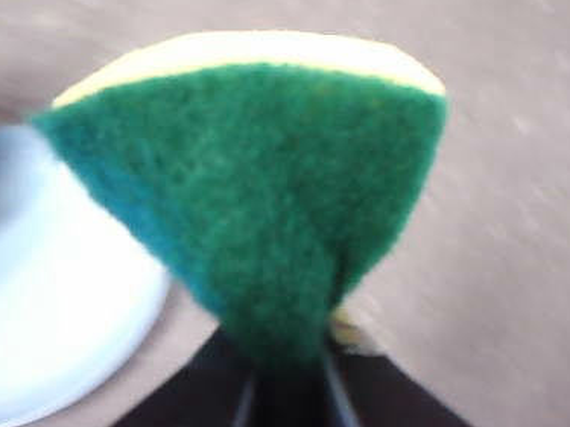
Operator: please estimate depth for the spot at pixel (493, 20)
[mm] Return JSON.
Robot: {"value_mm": 589}
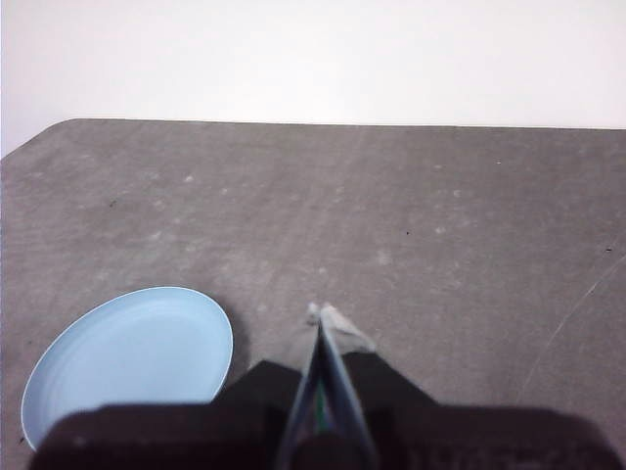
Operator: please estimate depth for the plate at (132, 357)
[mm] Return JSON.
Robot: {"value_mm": 461}
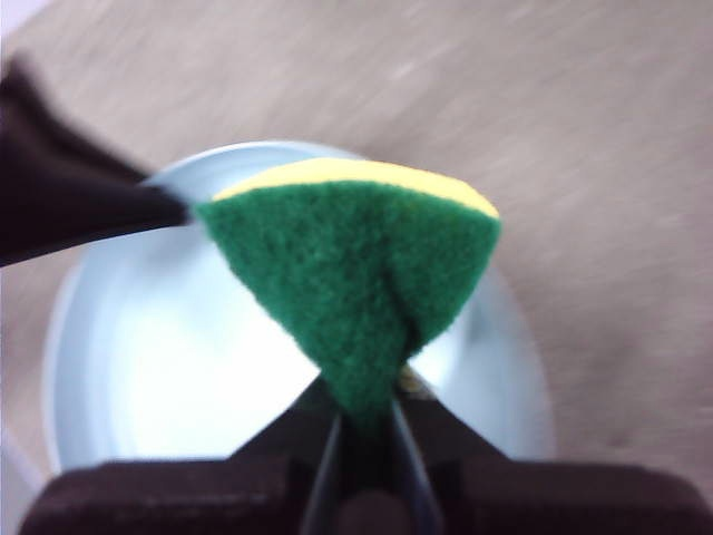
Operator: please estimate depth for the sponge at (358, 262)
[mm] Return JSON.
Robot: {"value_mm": 94}
